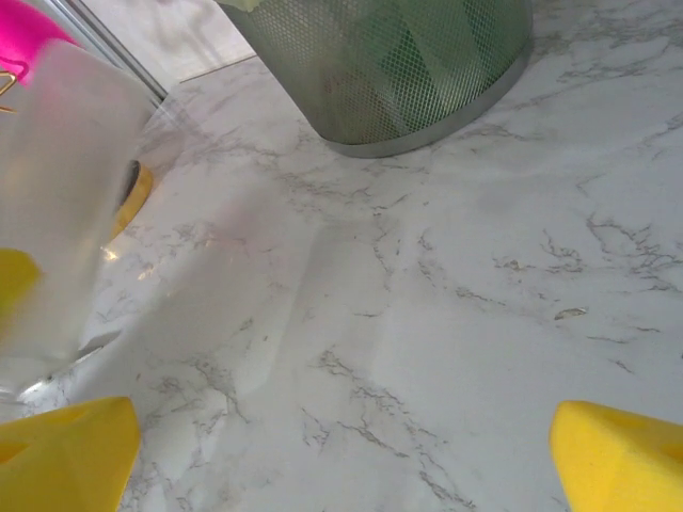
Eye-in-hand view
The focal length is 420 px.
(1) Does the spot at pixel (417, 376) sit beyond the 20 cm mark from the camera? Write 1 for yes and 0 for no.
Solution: 1
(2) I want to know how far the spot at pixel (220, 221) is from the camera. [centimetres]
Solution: 43.4 cm.
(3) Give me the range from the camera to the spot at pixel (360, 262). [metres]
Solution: About 0.306 m from the camera.
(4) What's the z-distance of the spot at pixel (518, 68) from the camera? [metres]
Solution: It's about 0.324 m away.
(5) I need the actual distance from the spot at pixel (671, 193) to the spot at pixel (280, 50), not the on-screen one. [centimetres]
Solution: Close to 26.5 cm.
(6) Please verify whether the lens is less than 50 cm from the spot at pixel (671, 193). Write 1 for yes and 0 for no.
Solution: 1
